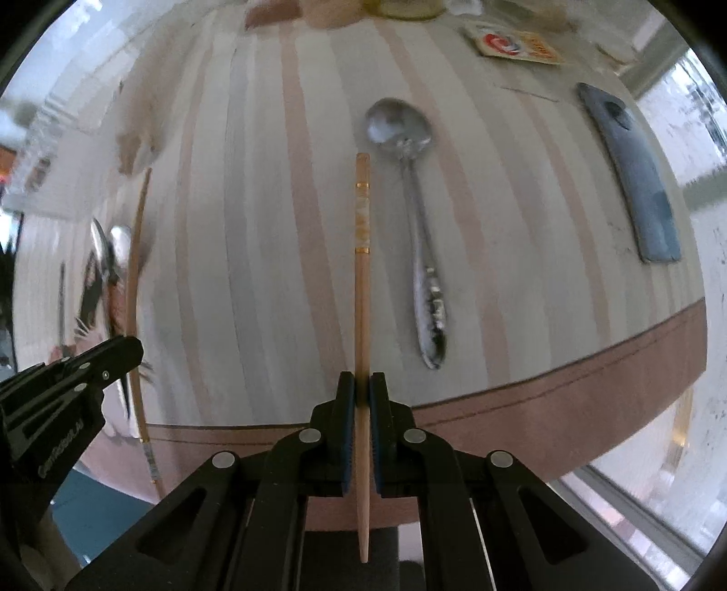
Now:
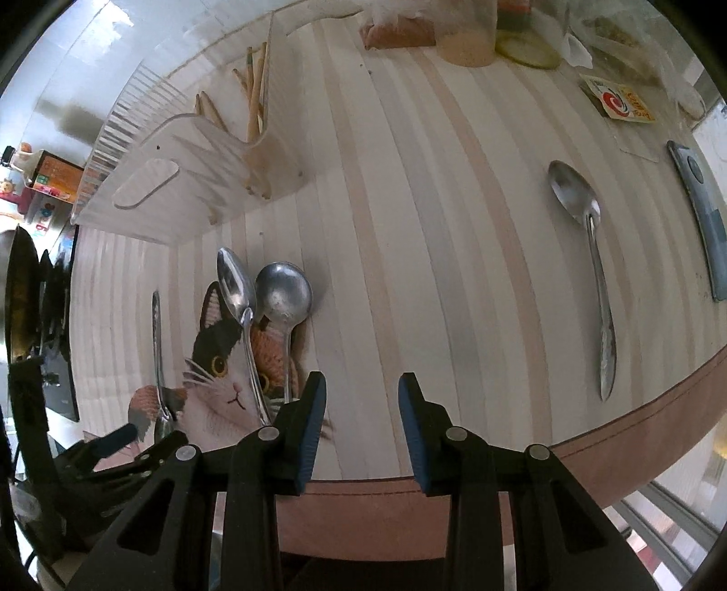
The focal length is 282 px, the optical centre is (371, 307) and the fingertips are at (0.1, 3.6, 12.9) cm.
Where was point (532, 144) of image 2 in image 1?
[364, 84]
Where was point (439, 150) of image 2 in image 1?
[261, 103]
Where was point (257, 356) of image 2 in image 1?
[111, 309]
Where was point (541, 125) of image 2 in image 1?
[384, 68]
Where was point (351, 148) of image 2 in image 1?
[194, 115]
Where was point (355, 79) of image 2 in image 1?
[221, 56]
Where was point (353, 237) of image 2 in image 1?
[176, 194]
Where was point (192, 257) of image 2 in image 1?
[85, 230]
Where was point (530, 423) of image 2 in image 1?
[322, 382]
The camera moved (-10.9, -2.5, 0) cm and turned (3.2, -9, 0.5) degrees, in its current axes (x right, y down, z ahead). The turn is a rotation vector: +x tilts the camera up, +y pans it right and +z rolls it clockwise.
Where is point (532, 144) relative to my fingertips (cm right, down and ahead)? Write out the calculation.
In image 1: (364, 84)
Lens distortion: too large to triangulate
Depth by eye ≈ 16.7 cm
Right of the camera ≈ 12.7 cm
Down from the camera ≈ -12.8 cm
Offset = (right, down, depth) - fingertips = (12.7, -12.8, 16.7) - (0.1, 3.6, 12.9) = (12.6, -16.4, 3.8) cm
Between the fingers? no
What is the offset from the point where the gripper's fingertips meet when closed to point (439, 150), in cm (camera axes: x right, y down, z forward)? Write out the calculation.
In image 1: (261, 103)
Lens distortion: too large to triangulate
Depth by eye ≈ 18.2 cm
Right of the camera ≈ 5.0 cm
Down from the camera ≈ -11.7 cm
Offset = (right, down, depth) - fingertips = (5.0, -11.7, 18.2) - (0.1, 3.6, 12.9) = (4.9, -15.3, 5.3) cm
Between the fingers? no
